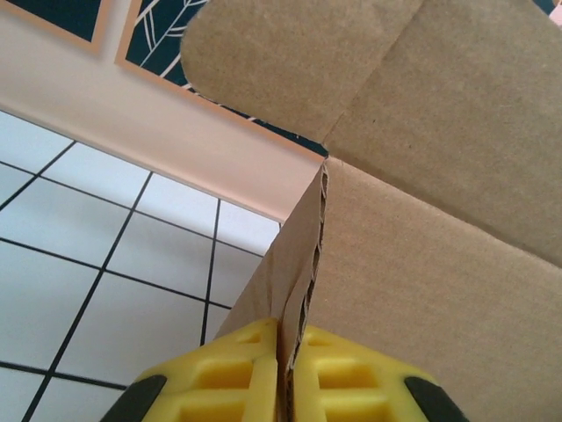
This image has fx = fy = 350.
<question>does the spot at pixel (x=393, y=37) exceed 3 centimetres in distance from the camera
(Y/N)</question>
<answer>Y</answer>
<question>Please report the distance between the lens and the spot at pixel (x=218, y=84). Report lengths in centimeters. Digits only.</question>
<answer>7</answer>
<question>I want to know how far the spot at pixel (x=285, y=380) is from the spot at pixel (x=218, y=84). Report lengths in centimeters. Digits only.</question>
<answer>6</answer>
<question>Checking: how far is the spot at pixel (x=490, y=80) from my camera right now? Report lengths in centimeters. Digits only.</question>
<answer>9</answer>
